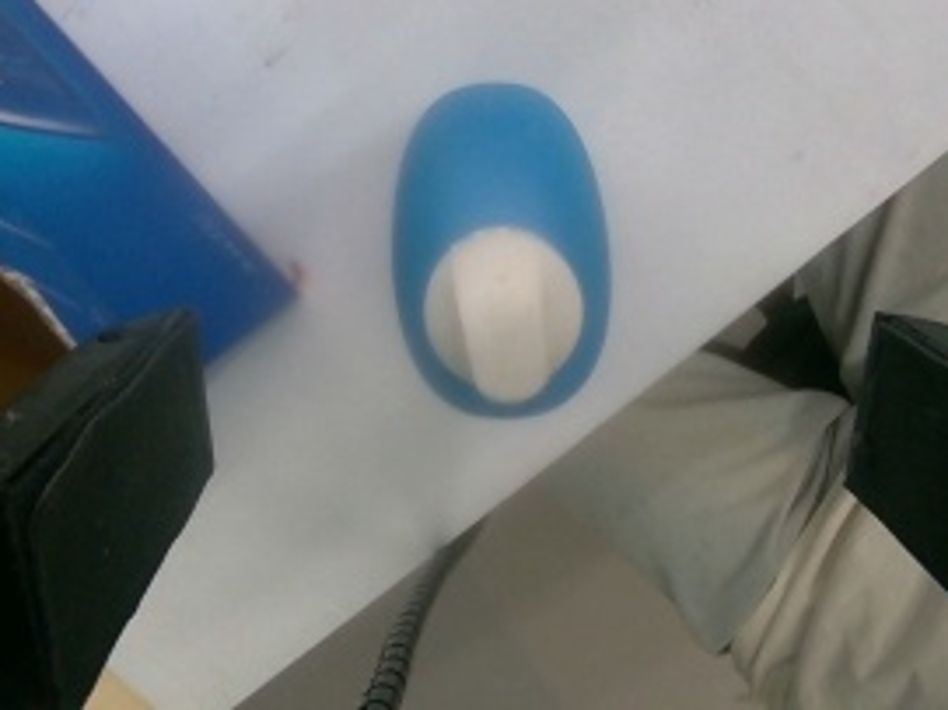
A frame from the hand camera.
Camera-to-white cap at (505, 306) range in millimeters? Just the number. 149
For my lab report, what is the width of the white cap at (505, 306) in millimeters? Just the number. 32
